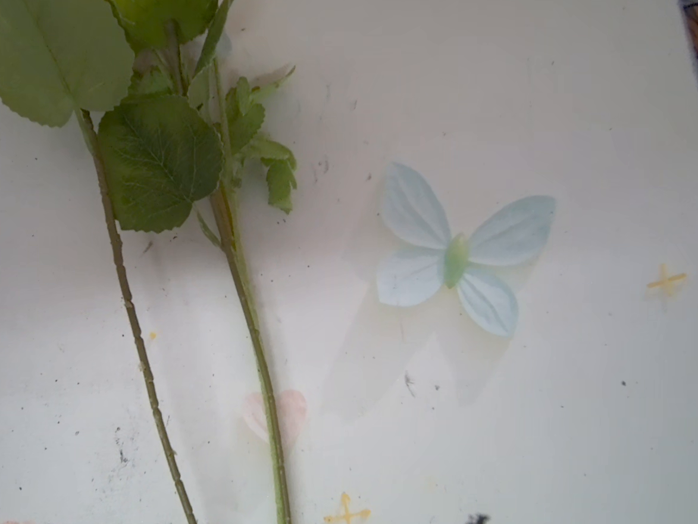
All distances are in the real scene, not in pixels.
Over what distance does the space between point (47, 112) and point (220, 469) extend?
203mm

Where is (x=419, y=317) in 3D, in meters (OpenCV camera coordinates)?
(0.039, 0.032, 0.252)

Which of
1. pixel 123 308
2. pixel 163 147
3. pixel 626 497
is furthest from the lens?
pixel 626 497

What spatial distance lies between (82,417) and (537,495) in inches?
10.48

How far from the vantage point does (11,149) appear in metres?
0.222

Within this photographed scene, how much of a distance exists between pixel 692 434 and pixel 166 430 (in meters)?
0.302

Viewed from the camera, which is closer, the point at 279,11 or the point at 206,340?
the point at 206,340

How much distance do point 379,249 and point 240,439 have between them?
0.135 metres

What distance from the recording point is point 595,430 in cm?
25.9

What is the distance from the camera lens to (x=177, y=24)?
208 millimetres

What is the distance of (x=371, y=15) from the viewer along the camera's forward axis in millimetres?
289

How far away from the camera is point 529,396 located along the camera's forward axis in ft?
0.837

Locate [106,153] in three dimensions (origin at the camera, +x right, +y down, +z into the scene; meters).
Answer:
(-0.123, -0.052, 0.189)

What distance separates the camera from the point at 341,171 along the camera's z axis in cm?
26.2

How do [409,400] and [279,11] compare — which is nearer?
[409,400]

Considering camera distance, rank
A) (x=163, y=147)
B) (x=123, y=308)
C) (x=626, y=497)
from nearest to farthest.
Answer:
(x=163, y=147), (x=123, y=308), (x=626, y=497)

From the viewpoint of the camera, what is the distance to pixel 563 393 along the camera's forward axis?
0.852 feet

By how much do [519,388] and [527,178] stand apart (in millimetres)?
119

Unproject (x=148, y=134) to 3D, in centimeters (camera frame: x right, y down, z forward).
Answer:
(-10.1, -6.0, 19.1)

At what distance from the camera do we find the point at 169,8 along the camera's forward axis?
0.654 ft

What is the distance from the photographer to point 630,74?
313 mm

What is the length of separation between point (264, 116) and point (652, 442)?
0.290 metres

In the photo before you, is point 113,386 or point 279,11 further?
point 279,11
